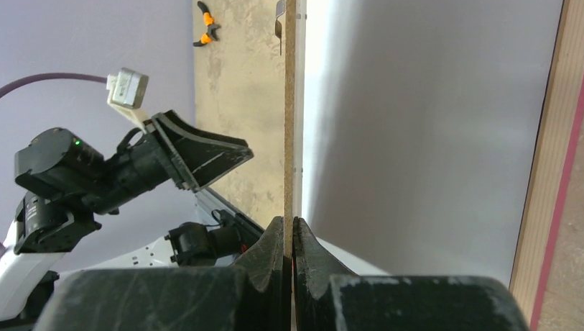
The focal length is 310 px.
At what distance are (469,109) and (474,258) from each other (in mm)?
132

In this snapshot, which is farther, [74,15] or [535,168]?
[74,15]

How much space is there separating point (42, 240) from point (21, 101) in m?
0.454

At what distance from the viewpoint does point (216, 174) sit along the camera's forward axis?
389 millimetres

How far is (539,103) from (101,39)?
32.25 inches

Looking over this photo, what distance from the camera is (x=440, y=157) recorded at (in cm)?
29.2

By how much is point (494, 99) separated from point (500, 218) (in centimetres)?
9.7

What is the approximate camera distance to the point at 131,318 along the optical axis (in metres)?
0.030

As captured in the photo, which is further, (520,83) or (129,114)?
(129,114)

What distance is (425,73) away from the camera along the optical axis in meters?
0.295

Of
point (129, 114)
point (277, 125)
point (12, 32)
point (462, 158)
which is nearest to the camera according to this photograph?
point (462, 158)

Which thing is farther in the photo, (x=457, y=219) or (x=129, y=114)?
(x=129, y=114)

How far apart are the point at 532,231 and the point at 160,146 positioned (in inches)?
14.61

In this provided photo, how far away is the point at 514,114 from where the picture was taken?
23.8 cm

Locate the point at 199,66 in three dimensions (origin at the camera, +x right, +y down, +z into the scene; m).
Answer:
(-0.236, -0.251, 0.796)

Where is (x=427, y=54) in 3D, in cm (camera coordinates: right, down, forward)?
(12.7, -10.4, 29.1)

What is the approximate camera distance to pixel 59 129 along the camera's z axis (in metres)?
0.340

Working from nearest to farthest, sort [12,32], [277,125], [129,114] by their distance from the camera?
[129,114]
[277,125]
[12,32]

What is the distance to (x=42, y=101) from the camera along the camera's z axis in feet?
2.207

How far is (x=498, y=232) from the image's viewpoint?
0.255 m

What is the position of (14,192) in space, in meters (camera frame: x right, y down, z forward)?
(-0.606, 0.059, 0.675)

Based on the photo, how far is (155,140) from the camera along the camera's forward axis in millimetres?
365

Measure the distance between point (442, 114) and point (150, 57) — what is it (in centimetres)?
72.8
